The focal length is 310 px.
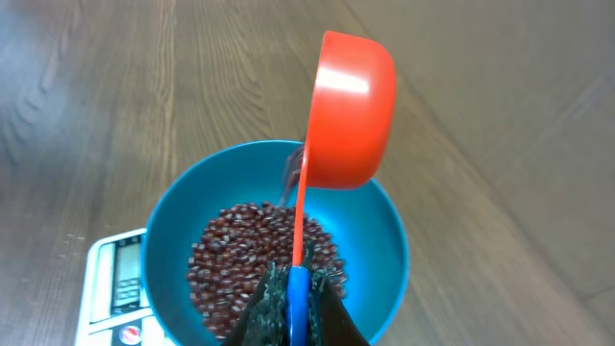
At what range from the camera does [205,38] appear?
21.67 inches

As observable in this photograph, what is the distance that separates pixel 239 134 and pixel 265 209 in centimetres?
15.9

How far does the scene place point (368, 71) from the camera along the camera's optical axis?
0.102 m

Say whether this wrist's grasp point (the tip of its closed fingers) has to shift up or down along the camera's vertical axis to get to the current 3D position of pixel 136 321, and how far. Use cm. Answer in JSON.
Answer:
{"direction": "down", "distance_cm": 7.8}

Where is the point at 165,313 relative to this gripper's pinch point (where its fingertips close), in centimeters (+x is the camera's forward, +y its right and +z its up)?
(8.0, -7.8, -4.5)

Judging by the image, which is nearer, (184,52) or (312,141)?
(312,141)

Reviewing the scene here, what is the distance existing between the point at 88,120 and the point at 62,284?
0.711ft

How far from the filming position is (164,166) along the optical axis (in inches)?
14.00

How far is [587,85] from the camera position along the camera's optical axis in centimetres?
27.7

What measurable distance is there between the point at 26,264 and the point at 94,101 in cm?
23.1

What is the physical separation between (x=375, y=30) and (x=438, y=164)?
338 millimetres

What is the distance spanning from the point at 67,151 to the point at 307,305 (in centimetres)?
39.5

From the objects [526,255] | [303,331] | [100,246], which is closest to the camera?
[303,331]

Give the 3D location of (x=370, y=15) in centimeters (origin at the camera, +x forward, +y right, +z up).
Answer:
(62.3, 13.1, 31.3)

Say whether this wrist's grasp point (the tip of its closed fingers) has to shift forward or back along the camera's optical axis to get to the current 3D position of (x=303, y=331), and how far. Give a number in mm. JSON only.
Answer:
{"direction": "back", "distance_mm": 22}

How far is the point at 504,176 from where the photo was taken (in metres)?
0.374

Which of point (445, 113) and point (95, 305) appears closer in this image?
point (95, 305)

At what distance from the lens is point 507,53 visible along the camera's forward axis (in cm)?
34.5

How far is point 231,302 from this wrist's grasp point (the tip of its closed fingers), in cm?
14.7

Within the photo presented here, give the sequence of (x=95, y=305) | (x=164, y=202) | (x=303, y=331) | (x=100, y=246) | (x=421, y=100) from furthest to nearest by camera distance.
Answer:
(x=421, y=100)
(x=100, y=246)
(x=95, y=305)
(x=164, y=202)
(x=303, y=331)

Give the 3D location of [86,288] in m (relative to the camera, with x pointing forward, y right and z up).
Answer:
(0.249, -0.176, -0.094)

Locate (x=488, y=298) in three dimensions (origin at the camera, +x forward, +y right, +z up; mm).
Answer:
(296, 176, -121)

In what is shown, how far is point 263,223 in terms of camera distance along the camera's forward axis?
0.864 ft

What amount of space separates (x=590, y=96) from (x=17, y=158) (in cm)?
57.8

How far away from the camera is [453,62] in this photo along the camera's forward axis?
42.7 centimetres

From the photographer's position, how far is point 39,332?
0.239 metres

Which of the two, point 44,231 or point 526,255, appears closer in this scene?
point 44,231
